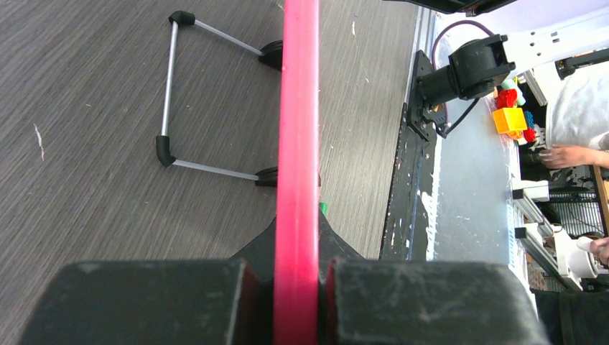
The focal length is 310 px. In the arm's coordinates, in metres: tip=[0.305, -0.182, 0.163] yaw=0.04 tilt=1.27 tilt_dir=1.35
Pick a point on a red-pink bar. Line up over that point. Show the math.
Red-pink bar: at (299, 129)
Spot straight below the gripper: (188, 237)
Gap right in the image ≈ -0.056 m (measured parallel to the ground, though from here the point appears right of the landing spot)
Gap up in the image ≈ -0.001 m
Image right, in the arm's axes = (cos(yaw), sin(yaw)) = (cos(0.04), sin(0.04)) = (0.999, 0.040)
Image up, in the arm's axes = (-sin(yaw), cos(yaw)) = (-0.040, 0.999)
Move = gap right × image right + gap up × image up = -0.056 × (0.999, 0.040) + (-0.001) × (-0.040, 0.999) = (-0.056, -0.003) m
Target = tip + move = (0.305, -0.182) + (-0.056, -0.003) = (0.249, -0.185) m
Distance to move = √((-0.056)² + (-0.003)²) = 0.056 m
Lined up to begin with (within 0.02 m)? 0.056 ≥ 0.02, so no
